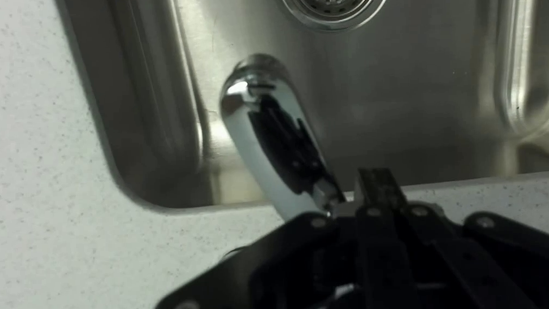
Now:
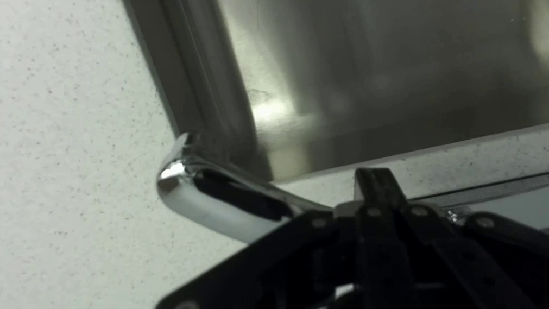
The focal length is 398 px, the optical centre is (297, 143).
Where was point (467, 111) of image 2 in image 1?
[403, 154]
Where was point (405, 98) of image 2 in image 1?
[349, 133]
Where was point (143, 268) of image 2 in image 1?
[61, 280]
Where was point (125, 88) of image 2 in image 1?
[57, 103]
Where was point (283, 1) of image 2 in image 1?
[239, 28]
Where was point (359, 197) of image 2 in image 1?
on the gripper
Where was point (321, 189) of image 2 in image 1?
[247, 220]
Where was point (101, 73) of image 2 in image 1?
[33, 86]
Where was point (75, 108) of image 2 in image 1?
[3, 116]
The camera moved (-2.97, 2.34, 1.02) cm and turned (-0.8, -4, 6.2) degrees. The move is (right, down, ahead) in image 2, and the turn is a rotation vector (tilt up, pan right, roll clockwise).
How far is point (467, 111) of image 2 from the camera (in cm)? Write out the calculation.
Same point in image 1: (403, 154)
Lens distortion: small
With the camera's turn undone = (403, 154) rotated by (0.8, 4, -6.2) degrees = (434, 135)
Disparity in x = 434 - 467 = -33 px
Pixels from centre = 434 - 297 = 137 px
Depth = (focal length · move right - pixels from centre · move ahead) / disparity = (398 · (-2.97) - 137 · 1.02) / (-33) = (-1182.06 - 139.74) / (-33) = -1321.8 / (-33) = 40.1 cm
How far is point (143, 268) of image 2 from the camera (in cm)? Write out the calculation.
Same point in image 1: (61, 280)
Lens distortion: small
With the camera's turn undone = (61, 280) rotated by (0.8, 4, -6.2) degrees = (113, 291)
Disparity in x = 113 - 143 = -30 px
Pixels from centre = 113 - 297 = -184 px
Depth = (focal length · move right - pixels from centre · move ahead) / disparity = (398 · (-2.97) - (-184) · 1.02) / (-30) = (-1182.06 - (-187.68)) / (-30) = -994.38 / (-30) = 33.1 cm
